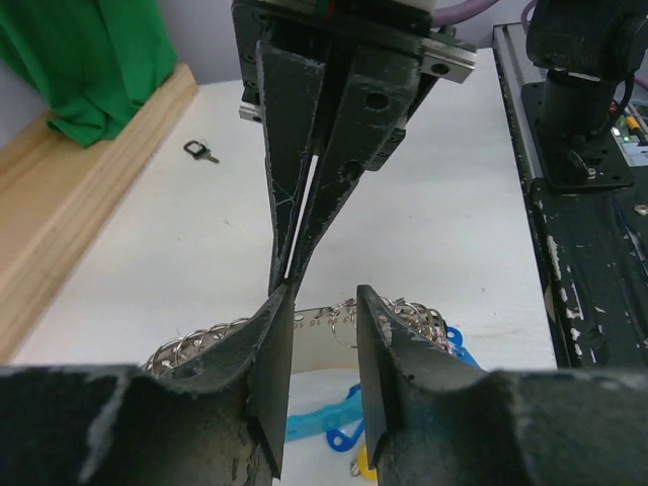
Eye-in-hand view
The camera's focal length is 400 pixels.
Could you figure out which of the spot at (528, 289) and the spot at (331, 435) is farther away?
The spot at (528, 289)
Tell me the distance between the camera and the spot at (470, 182). I need it in inches. No need to be exact. Spell it out.
Sixteen inches
Length of the straight line joining the spot at (80, 257) and the spot at (470, 182) in inches? No need to be exact. Spell it out.
Seventeen inches
distance camera the spot at (382, 212)
I need it in inches. No need to be exact. Spell it out.
Sixteen inches
What is the depth value of the spot at (569, 235) in inches? No need to be exact. Spell it out.
Thirteen inches
